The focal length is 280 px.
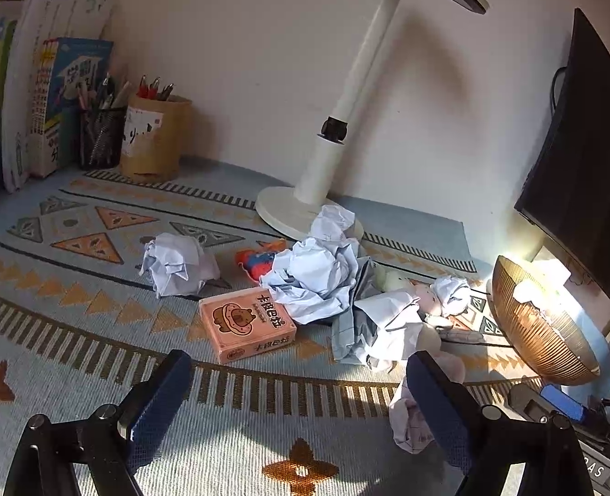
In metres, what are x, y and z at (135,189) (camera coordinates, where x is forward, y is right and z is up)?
(0.325, -0.226, 0.083)

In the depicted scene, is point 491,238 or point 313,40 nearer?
point 313,40

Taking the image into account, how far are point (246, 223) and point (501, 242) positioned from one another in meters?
0.604

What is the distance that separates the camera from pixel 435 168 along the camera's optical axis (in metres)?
0.480

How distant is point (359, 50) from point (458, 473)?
0.473m

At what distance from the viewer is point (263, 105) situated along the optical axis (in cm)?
40.8

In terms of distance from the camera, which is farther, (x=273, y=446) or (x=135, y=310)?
(x=135, y=310)

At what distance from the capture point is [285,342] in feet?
0.622

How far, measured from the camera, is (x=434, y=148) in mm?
460

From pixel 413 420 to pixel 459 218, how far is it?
19.51 inches

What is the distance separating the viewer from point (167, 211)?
305 mm

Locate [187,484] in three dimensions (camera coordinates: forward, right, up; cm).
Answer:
(9.4, -5.9, -11.7)

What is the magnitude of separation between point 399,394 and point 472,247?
1.735ft

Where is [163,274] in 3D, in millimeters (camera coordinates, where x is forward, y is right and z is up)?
(176, -97, -16)

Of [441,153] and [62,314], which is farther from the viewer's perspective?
[441,153]

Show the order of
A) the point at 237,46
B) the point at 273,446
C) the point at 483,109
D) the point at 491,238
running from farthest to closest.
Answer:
1. the point at 491,238
2. the point at 483,109
3. the point at 237,46
4. the point at 273,446

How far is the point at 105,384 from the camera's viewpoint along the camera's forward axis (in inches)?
4.75

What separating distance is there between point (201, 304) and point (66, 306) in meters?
0.109

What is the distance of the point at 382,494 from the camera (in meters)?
0.117

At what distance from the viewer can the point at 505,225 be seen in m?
0.553

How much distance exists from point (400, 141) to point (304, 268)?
1.236ft

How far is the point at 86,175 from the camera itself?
0.316m

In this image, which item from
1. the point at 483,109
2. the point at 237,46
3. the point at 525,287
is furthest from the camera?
the point at 483,109
